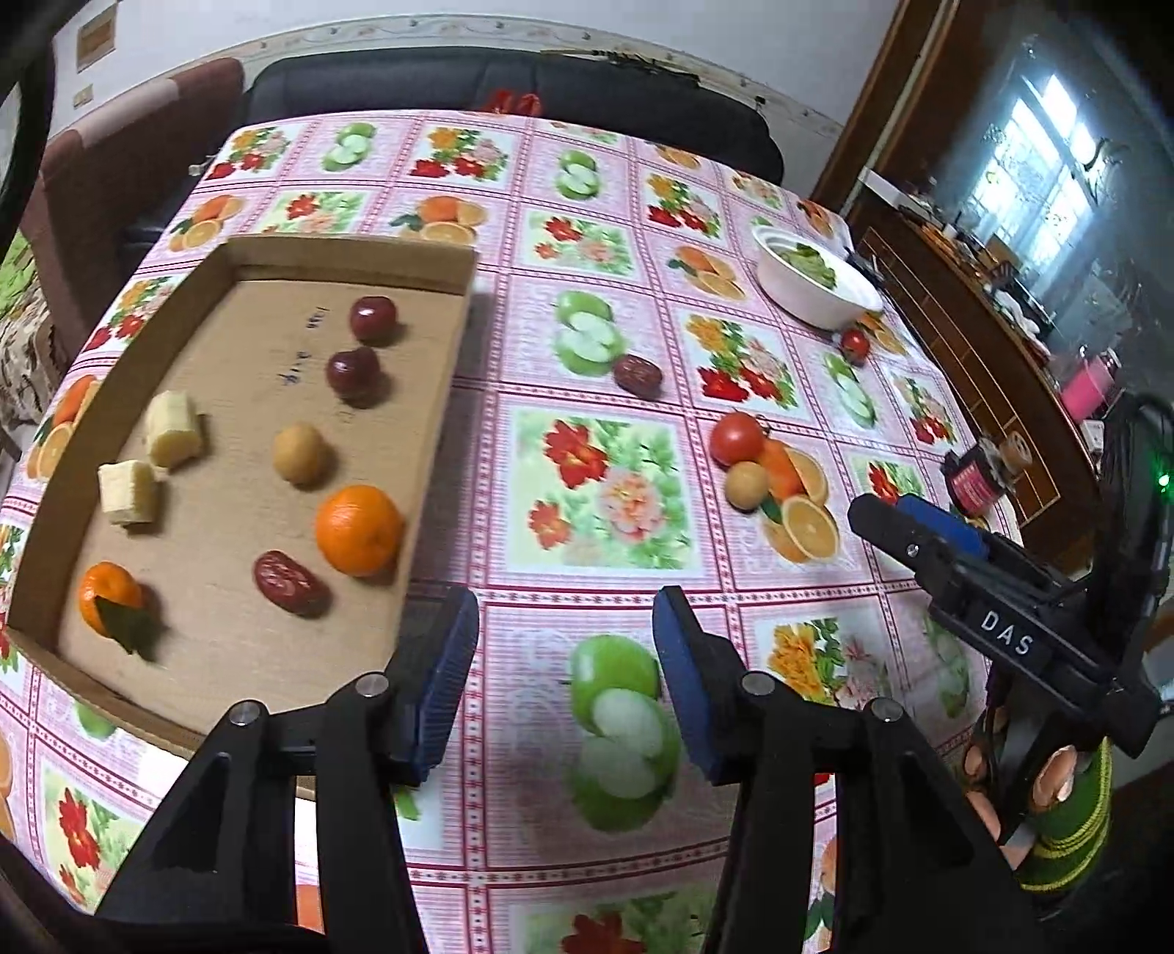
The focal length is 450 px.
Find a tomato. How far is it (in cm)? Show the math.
Location: (735, 439)
Endpoints: (729, 413), (742, 461)
Apparent span = √((742 − 729)² + (461 − 413)²) = 50 px
Physical span ≈ 2.8 cm
Depth = focal length × physical span ÷ apparent span = 450 × 2.8 ÷ 50 = 25.2 cm
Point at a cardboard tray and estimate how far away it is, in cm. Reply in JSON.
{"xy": [246, 336], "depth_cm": 22.8}
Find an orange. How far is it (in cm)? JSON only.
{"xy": [360, 525], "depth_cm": 15.5}
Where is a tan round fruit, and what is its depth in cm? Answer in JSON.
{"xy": [299, 448], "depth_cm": 17.5}
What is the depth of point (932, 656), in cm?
21.0
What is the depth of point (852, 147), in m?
1.024
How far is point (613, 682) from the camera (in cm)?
17.8
